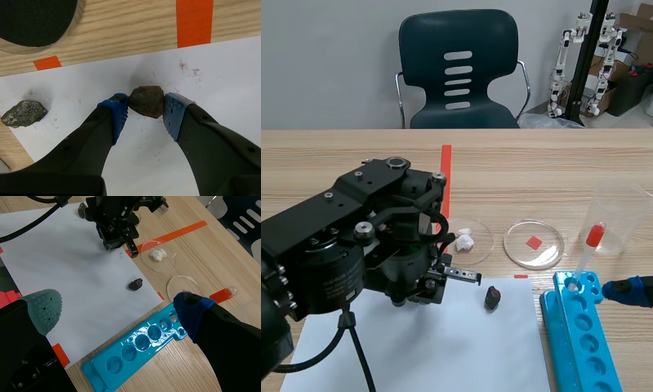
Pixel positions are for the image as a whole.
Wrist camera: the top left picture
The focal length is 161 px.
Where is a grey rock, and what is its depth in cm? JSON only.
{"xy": [24, 113], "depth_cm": 12.1}
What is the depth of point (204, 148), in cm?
9.1
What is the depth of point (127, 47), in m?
0.10
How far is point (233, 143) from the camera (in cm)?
7.2
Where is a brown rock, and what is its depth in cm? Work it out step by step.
Position in the image: (147, 98)
Edges: (127, 102), (164, 102)
Apparent size = 164 − 127 = 37 px
Actual size ≈ 3.0 cm
Depth = focal length × actual size / apparent size = 161 × 3.0 / 37 = 13.1 cm
